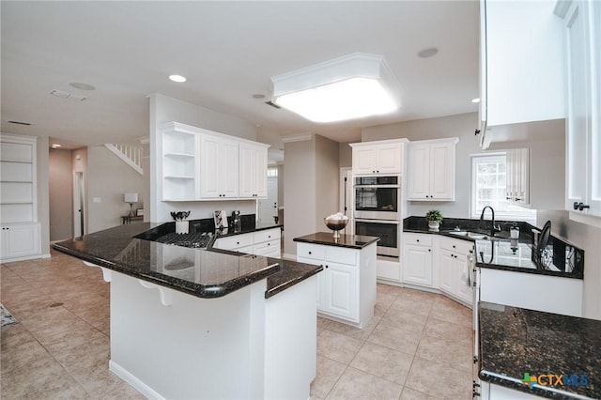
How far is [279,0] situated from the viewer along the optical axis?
72.5 inches

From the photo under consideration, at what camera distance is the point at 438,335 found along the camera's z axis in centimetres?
288

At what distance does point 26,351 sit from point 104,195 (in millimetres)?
6127

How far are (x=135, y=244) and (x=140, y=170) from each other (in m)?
7.39

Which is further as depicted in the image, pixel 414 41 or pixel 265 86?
pixel 265 86

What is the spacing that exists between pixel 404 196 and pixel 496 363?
3.65m

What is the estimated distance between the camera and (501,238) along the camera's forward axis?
11.5ft

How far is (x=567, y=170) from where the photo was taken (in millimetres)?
1110

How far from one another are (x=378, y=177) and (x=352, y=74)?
2220mm

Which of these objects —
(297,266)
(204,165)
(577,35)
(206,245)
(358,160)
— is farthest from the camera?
(358,160)

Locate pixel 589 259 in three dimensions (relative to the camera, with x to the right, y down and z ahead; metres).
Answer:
(1.83, 0.38, 1.75)

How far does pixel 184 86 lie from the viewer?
3.32 meters

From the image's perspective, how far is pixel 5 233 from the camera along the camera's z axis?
5.64m

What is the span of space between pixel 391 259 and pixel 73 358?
158 inches

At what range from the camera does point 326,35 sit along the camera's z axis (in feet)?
7.34

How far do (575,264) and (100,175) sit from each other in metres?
9.46

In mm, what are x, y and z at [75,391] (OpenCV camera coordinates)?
(-1679, 1426, 2066)

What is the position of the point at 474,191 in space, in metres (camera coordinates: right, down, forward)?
(2.77, -0.14, 4.39)

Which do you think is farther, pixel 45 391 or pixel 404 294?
pixel 404 294

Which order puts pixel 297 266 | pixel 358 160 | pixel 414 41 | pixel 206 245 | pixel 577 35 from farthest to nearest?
pixel 358 160 > pixel 206 245 > pixel 414 41 > pixel 297 266 > pixel 577 35

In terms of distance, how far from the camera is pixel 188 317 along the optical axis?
167 cm

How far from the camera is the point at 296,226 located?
6.12 metres

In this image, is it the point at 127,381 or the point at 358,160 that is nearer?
the point at 127,381
